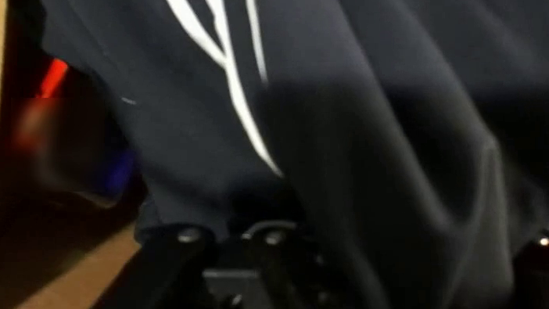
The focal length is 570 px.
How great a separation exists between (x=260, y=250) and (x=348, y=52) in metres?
0.045

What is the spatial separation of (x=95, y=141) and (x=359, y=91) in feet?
0.836

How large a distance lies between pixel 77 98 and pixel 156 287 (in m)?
0.240

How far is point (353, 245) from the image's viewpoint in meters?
0.108

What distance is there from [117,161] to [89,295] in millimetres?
79

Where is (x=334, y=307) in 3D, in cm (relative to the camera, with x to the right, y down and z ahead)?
(1.0, 2.6, 9.5)

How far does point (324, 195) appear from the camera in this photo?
107 mm

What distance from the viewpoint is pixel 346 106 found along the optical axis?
9.9 cm

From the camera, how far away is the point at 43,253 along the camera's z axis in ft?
1.162

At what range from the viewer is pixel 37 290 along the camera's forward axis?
0.325m

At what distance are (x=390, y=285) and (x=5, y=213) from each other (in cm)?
31.8

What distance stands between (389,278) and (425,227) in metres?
0.013

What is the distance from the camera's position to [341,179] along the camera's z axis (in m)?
0.104

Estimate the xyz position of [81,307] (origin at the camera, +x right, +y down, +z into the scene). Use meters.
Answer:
(-0.108, 0.086, 0.321)

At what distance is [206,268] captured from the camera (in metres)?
0.115

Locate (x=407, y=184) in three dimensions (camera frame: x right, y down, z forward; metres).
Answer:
(0.023, 0.005, 0.101)

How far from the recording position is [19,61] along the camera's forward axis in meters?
0.311

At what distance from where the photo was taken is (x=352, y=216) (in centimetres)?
10.6
